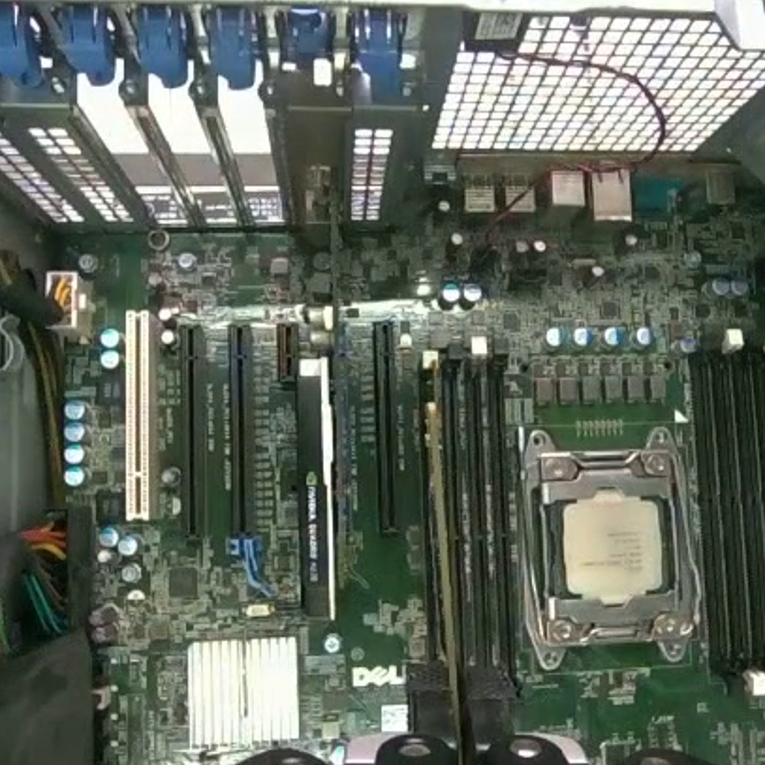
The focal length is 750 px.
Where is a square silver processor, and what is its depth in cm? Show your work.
Position in the image: (609, 546)
Endpoints: (610, 491), (616, 603)
Size in pixels = sqrt((616 - 610)^2 + (603 - 491)^2) = 112 px
Actual size ≈ 4.9 cm
Distance = focal length * actual size / size in pixels = 750 * 4.9 / 112 = 32.8 cm
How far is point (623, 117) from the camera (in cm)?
27.7
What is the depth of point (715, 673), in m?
0.328
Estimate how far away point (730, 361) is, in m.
0.336
